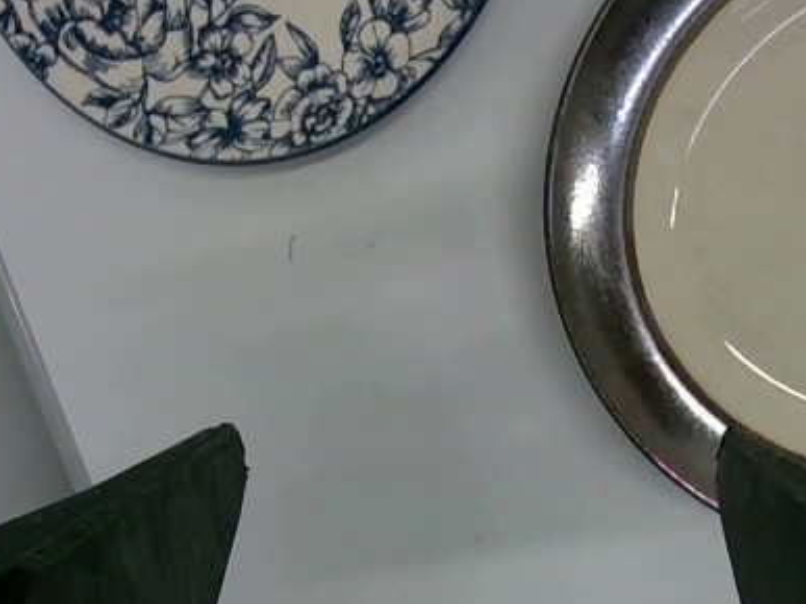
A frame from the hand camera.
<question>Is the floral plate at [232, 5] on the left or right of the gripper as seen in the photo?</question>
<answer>Left</answer>
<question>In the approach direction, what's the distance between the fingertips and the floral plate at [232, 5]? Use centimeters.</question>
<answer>About 19.5 centimeters</answer>
